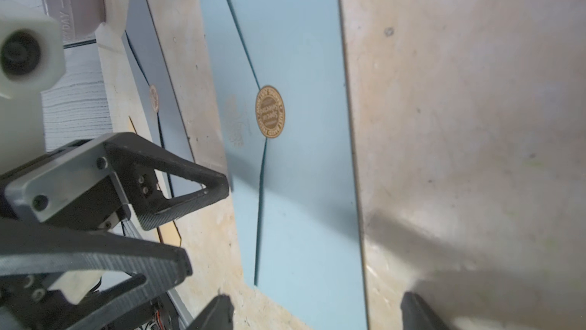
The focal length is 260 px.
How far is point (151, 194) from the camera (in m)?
0.17
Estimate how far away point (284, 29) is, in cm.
11.4
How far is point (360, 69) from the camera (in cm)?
9.1
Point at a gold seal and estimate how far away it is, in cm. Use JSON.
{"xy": [268, 107], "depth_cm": 13.2}
